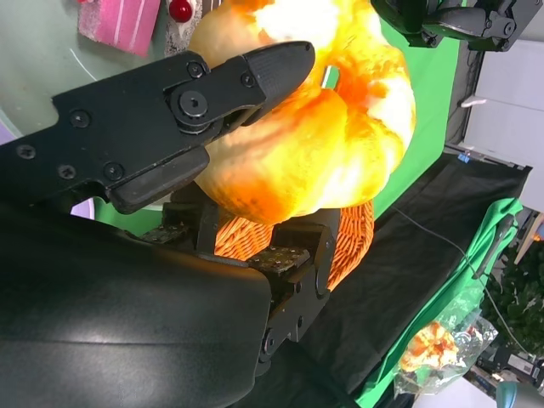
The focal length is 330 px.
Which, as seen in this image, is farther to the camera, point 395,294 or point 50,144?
point 395,294

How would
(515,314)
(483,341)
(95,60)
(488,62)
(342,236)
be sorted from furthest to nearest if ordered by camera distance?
(515,314) → (488,62) → (483,341) → (342,236) → (95,60)

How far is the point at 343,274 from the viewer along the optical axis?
40.8cm

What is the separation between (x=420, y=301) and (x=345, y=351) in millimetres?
220

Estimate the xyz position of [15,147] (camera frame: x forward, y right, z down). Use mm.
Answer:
(58, -46, -10)

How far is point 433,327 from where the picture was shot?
2.555 ft

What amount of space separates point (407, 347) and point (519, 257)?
3.04 meters

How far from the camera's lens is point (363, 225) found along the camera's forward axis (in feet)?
1.32

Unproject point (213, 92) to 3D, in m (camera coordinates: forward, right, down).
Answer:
(0.075, -0.014, -0.025)

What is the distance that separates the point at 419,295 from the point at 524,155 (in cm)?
194.1

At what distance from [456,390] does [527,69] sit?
1.83 meters

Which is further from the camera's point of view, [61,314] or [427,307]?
[427,307]

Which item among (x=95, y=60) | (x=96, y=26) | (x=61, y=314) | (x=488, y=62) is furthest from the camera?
(x=488, y=62)

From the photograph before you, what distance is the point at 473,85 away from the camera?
226.6 centimetres

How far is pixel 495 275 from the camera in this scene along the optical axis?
3.70 metres

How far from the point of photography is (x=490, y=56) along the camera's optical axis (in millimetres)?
2086

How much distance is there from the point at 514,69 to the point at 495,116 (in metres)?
0.32

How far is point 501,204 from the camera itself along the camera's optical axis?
0.90 m

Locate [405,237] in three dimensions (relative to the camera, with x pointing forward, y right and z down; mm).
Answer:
(907, 354, 95)

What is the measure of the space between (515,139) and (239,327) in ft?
8.72

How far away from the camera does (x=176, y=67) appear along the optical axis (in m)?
0.07

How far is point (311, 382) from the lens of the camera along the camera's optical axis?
701 mm

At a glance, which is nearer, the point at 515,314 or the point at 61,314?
the point at 61,314
